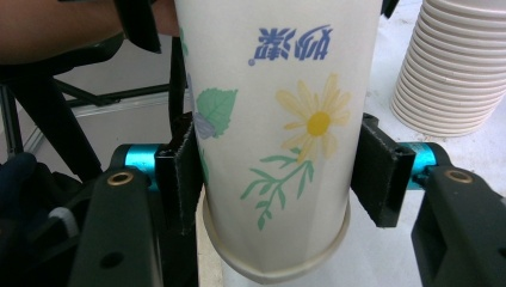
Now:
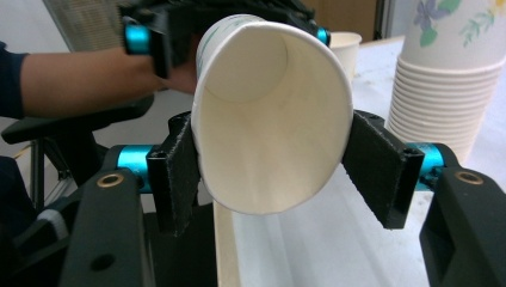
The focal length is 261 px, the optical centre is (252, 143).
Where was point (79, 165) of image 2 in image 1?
[44, 116]
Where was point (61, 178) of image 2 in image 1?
[39, 125]
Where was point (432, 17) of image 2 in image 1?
out of view
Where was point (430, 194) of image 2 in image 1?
hidden
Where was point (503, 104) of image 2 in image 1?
out of view
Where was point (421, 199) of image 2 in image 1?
hidden
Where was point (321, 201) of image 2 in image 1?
hidden
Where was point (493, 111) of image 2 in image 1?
out of view
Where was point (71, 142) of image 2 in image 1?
[28, 90]
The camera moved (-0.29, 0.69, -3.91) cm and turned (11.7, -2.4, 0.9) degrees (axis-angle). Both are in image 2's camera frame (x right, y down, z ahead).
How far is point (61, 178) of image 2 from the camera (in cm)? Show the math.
Match in image 1: (39, 125)
Lens distortion: small
Without the rotation = (39, 125) rotated by (-11.7, 2.4, -0.9) degrees = (55, 181)
Shift in x = 55 - 61 = -6 px, too small to triangulate
Depth by eye: about 144.4 cm
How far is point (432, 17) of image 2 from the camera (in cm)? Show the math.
Match in image 1: out of view, so can't triangulate
Depth by eye: about 17.9 cm
